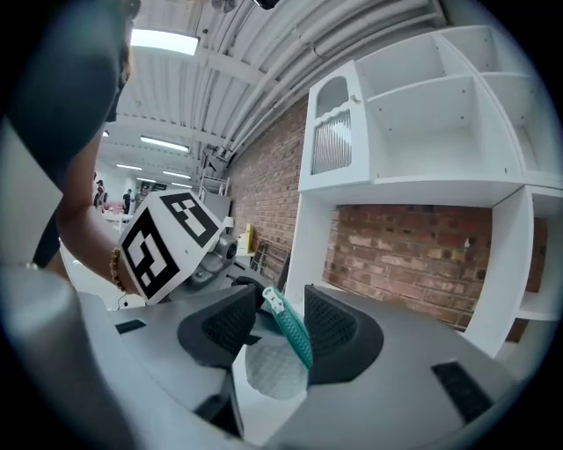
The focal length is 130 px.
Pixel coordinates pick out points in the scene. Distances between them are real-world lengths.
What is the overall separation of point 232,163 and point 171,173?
7.347 ft

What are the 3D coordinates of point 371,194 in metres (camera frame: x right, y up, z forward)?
(0.314, 0.094, 0.403)

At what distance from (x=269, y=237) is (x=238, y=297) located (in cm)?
123.6

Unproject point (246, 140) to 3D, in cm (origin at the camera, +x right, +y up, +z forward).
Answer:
(-65.6, 157.4, 227.8)

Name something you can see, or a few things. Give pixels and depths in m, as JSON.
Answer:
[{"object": "teal zipper", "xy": [297, 335], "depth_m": 0.112}]

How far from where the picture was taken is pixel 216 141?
8.515ft

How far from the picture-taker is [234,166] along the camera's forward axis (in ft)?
9.877

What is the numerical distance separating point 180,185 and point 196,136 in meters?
2.175

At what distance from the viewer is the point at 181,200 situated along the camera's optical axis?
0.341ft

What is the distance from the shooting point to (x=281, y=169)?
128.7 centimetres

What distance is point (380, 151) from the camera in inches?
14.38

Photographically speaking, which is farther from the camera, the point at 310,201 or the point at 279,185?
the point at 279,185

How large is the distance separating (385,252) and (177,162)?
5023 millimetres

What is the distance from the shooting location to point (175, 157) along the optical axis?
3.125 m

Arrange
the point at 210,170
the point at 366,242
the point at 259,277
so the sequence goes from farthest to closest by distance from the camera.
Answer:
1. the point at 210,170
2. the point at 366,242
3. the point at 259,277

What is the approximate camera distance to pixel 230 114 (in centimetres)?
193.5

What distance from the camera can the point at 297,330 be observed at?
0.114 metres

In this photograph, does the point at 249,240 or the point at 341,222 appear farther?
the point at 249,240
